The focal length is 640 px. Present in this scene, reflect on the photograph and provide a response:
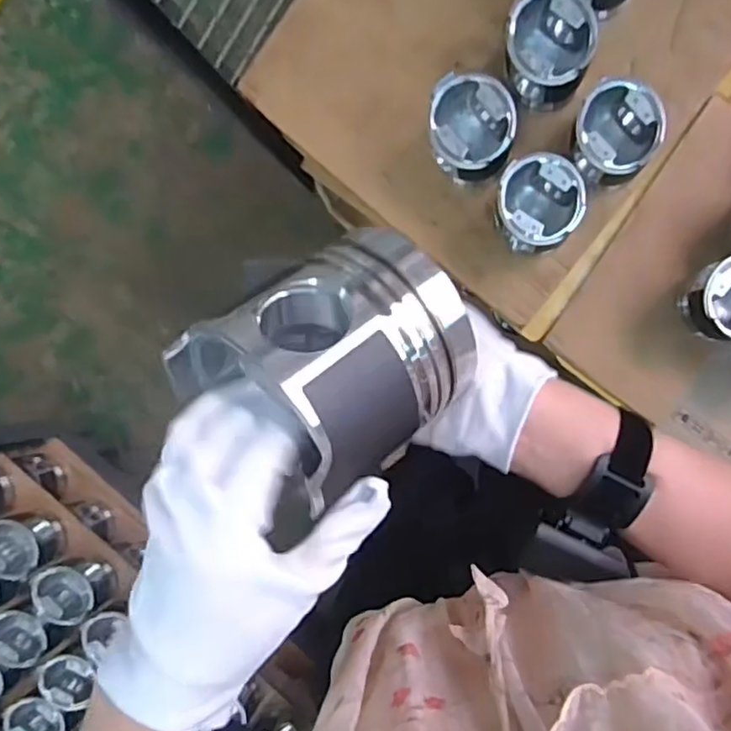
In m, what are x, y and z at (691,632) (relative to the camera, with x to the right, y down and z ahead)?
(0.139, 0.113, 0.239)

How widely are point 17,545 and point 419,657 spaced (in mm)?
1047

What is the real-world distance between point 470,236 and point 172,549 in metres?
0.69

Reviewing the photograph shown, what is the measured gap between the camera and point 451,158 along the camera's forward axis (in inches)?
30.72

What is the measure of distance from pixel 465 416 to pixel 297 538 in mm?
115

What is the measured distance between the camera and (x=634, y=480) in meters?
0.32

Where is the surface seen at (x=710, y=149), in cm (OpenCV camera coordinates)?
(43.7, -26.8, 79.9)

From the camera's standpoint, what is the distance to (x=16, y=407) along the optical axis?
1.62 m

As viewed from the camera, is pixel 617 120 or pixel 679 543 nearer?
pixel 679 543

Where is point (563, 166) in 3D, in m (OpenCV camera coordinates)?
(0.230, -0.221, 0.747)

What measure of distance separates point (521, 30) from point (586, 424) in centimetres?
59.2

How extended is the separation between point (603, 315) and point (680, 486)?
49.4 centimetres

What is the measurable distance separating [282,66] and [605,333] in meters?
0.53

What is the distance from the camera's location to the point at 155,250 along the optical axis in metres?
1.60

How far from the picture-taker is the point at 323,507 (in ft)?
0.92

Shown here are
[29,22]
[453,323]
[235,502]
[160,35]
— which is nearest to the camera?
[235,502]

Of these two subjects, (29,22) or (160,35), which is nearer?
(160,35)

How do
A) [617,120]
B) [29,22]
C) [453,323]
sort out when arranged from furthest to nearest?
[29,22] > [617,120] > [453,323]

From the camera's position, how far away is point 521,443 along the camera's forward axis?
1.104 feet

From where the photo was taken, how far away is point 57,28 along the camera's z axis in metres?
1.54

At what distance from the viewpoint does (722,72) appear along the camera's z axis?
806 mm

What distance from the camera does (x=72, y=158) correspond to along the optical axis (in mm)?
1554

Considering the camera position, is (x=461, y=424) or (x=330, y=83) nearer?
(x=461, y=424)
